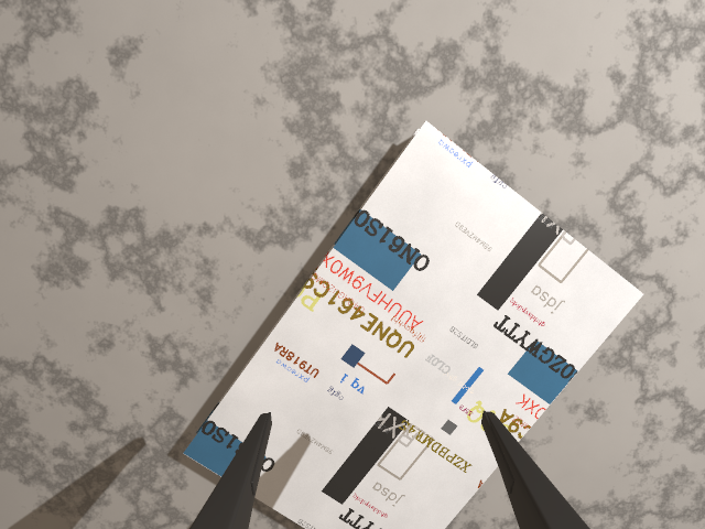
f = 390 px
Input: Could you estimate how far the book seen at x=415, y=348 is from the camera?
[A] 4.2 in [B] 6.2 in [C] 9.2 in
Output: C
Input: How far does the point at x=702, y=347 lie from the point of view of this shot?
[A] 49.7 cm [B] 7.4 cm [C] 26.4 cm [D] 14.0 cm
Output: C
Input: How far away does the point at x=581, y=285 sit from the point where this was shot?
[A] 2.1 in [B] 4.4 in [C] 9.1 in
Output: C
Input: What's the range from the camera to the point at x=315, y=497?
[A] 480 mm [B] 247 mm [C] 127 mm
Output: B
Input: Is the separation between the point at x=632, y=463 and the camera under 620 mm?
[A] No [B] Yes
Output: B
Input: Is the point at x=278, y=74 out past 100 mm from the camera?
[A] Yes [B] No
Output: A
